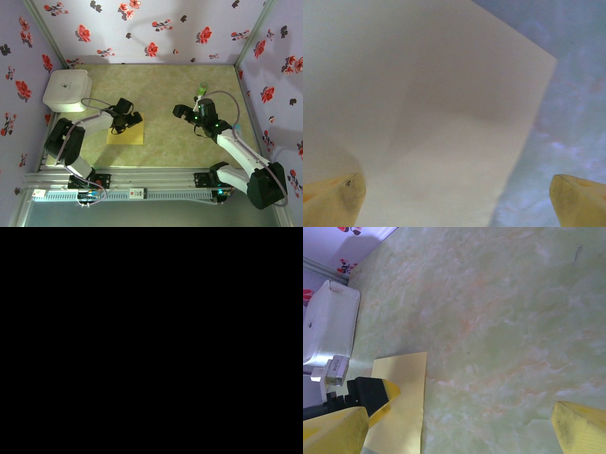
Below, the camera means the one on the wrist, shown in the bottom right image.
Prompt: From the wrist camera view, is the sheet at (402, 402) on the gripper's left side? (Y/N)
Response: Y

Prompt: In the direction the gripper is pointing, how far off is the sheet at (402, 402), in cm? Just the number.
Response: 20.5

